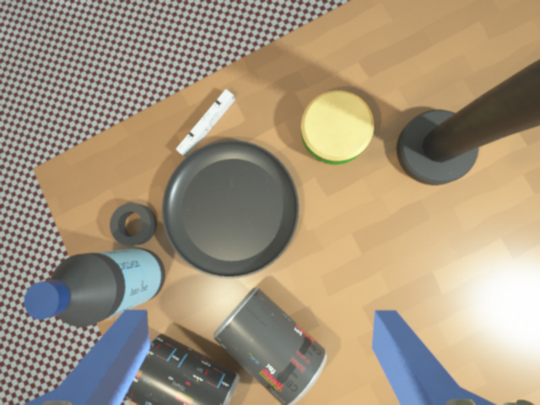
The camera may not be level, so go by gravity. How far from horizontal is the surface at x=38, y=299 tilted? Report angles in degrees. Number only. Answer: 0
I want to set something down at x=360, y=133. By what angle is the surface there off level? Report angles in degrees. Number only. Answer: 0
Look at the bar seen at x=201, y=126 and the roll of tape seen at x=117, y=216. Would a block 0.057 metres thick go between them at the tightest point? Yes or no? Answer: yes
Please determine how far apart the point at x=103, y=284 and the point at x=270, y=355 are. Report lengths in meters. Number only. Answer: 0.176
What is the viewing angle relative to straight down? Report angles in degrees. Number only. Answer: 7
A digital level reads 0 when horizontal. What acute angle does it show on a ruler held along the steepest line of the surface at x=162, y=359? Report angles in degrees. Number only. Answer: 46
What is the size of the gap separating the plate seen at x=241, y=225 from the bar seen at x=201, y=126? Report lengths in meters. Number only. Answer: 0.007
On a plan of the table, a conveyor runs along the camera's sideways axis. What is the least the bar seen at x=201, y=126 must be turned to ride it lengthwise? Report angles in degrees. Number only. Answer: 50
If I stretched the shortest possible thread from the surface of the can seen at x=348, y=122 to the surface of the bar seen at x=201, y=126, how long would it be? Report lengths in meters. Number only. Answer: 0.095
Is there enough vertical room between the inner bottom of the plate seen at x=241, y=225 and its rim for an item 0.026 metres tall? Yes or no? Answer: no
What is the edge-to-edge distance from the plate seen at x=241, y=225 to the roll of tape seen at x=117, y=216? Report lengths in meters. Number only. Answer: 0.016
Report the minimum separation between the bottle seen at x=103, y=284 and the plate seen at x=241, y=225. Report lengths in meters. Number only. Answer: 0.028
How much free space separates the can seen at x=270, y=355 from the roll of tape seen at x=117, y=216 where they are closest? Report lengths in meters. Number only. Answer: 0.141
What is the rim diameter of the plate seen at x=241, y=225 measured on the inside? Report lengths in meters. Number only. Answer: 0.166
